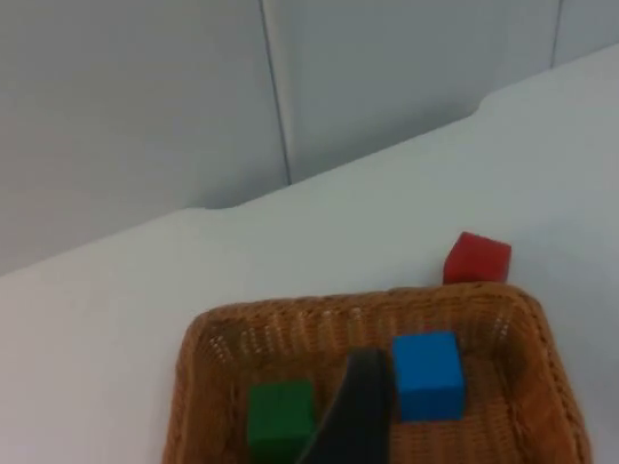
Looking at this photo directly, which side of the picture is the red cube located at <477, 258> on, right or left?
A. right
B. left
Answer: A
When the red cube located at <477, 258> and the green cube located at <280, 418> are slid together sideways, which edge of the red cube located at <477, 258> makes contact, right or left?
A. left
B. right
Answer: A
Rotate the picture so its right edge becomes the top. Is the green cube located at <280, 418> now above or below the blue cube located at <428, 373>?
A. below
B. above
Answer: A
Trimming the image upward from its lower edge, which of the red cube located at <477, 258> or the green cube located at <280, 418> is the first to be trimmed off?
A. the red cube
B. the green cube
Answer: B
